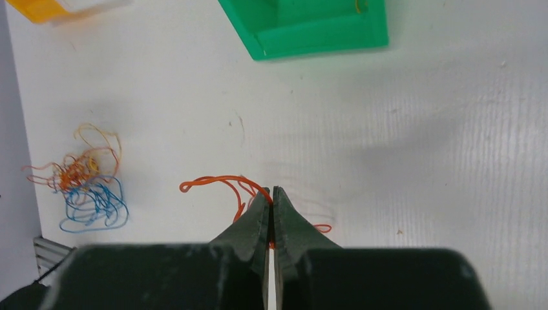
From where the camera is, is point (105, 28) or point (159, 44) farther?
point (105, 28)

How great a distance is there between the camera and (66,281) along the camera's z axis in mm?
29

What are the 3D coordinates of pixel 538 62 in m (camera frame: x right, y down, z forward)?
(0.181, -0.061, 0.183)

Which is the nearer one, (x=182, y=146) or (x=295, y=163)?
(x=295, y=163)

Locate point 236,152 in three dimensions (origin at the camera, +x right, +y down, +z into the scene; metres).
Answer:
(-0.041, -0.002, 0.326)

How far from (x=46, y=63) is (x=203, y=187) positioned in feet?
1.47

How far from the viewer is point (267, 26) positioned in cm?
25.8

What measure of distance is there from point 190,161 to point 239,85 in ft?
0.41

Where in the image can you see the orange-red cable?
[220,181]

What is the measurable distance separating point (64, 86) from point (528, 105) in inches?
25.78

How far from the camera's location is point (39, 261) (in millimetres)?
697

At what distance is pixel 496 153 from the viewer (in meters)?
0.20

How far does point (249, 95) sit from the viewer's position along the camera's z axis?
0.31 meters

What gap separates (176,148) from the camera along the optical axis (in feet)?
1.24

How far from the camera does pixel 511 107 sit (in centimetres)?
19.3

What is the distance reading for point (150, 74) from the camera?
388 millimetres

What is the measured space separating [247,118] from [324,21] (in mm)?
137
